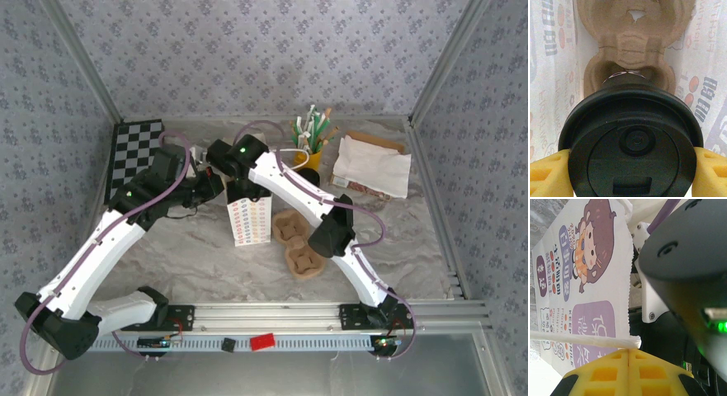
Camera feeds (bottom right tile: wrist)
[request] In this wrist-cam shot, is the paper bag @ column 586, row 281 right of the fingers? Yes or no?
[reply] no
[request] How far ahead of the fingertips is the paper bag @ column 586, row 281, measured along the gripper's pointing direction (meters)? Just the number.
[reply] 0.069
